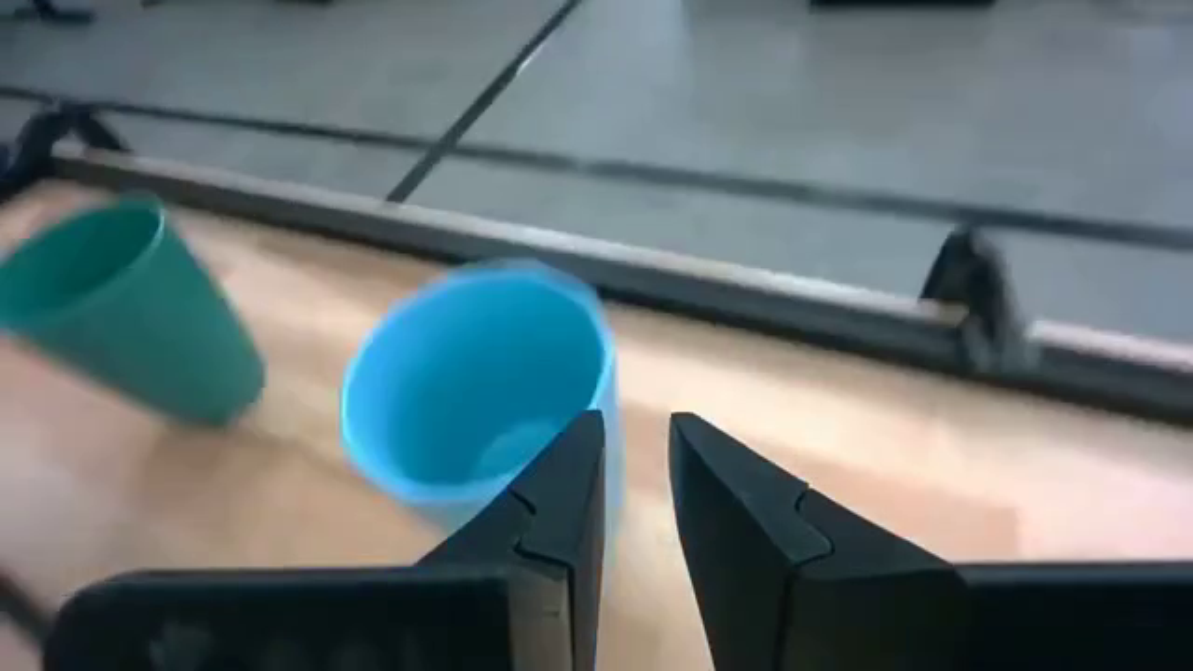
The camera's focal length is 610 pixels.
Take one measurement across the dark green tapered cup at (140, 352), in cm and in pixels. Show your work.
Actual span ~ 10.6 cm
Opposite edges: (54, 228), (188, 421)
Span in the image = sqrt((188 - 54)**2 + (421 - 228)**2) = 235 px
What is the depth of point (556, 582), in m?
0.039
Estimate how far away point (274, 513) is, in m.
0.280
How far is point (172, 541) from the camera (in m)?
0.280
